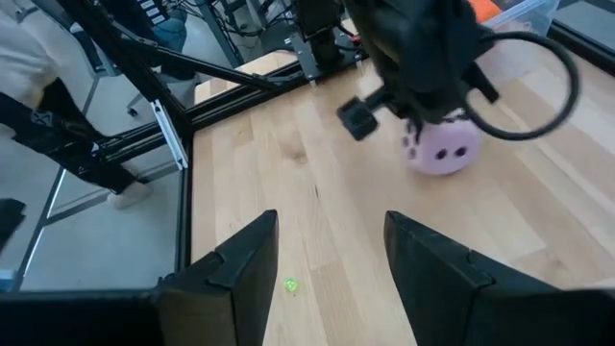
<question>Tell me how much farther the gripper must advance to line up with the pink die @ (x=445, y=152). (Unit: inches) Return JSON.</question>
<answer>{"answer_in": 12.1}</answer>
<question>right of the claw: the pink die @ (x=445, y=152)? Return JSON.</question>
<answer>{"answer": true}</answer>
